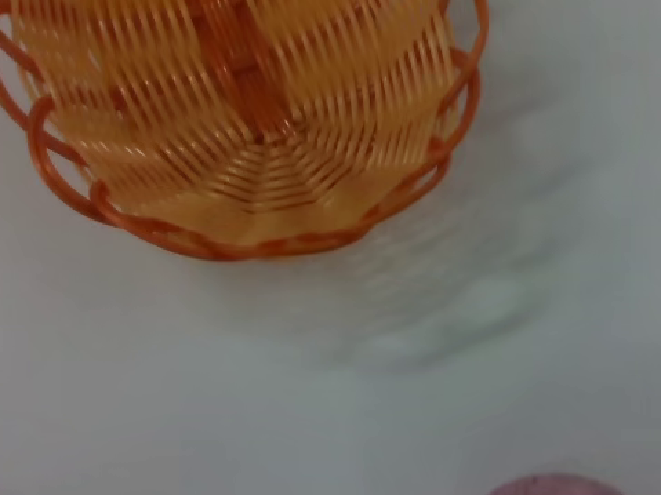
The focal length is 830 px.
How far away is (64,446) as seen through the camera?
8.62 inches

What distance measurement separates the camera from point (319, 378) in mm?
224

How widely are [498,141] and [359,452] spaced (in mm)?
101

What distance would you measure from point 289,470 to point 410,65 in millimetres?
114

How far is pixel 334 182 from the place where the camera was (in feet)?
0.762

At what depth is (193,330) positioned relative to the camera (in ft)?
0.753

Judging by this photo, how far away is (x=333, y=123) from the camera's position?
243 mm

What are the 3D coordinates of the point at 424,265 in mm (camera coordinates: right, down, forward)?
(27, 5, 235)

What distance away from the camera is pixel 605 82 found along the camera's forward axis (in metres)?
0.256

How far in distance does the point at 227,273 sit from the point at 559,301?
9.3 centimetres

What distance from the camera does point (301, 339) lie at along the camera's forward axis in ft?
0.748

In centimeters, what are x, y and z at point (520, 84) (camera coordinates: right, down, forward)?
(5.9, -5.0, 25.6)

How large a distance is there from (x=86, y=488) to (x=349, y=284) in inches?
3.38

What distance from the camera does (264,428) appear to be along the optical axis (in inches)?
8.64

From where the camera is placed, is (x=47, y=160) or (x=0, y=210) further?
(x=0, y=210)

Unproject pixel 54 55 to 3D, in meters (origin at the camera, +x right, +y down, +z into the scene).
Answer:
(-0.074, -0.051, 0.229)

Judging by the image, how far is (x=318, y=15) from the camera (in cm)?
25.3

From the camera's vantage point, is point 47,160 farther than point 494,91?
No

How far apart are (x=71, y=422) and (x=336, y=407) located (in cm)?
6.9

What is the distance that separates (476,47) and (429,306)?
0.071 m
